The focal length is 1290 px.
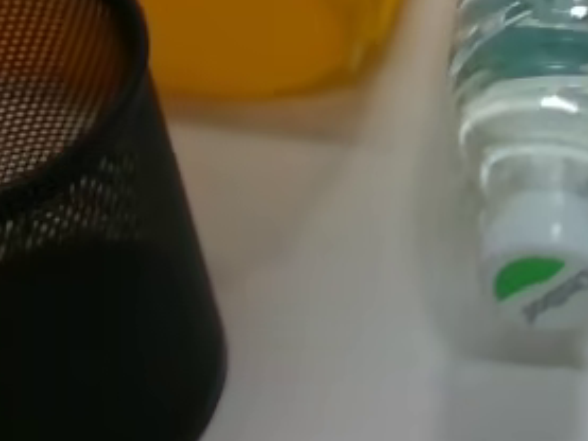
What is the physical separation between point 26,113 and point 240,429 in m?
0.090

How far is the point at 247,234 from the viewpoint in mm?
357

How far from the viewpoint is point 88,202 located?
0.246m

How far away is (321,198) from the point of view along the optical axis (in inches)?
14.29

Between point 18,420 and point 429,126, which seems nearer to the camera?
point 18,420

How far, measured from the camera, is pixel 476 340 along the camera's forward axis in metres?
0.324

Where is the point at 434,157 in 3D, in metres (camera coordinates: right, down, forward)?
(0.040, -0.018, 0.368)

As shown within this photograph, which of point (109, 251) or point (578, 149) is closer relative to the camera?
point (109, 251)

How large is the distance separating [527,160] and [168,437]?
10.5cm

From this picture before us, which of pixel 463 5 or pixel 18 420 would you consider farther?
pixel 463 5

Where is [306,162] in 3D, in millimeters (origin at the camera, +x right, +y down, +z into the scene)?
(4, -17, 374)

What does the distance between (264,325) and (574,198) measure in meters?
0.090

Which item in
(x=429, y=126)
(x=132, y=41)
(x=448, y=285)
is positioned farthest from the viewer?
(x=429, y=126)

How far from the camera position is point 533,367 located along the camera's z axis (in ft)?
1.036

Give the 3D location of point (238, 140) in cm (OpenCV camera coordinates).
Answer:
(-1.6, -2.4, 38.2)

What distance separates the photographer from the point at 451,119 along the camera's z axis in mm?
378

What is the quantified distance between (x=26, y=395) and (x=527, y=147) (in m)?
0.125

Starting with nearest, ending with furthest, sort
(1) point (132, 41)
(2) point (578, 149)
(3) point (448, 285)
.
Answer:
(1) point (132, 41) < (2) point (578, 149) < (3) point (448, 285)

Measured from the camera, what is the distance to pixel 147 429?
296mm

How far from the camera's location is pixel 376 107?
38.5 cm

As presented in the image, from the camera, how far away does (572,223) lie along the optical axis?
0.939 ft

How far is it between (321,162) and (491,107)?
0.072 meters

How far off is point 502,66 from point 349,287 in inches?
2.78
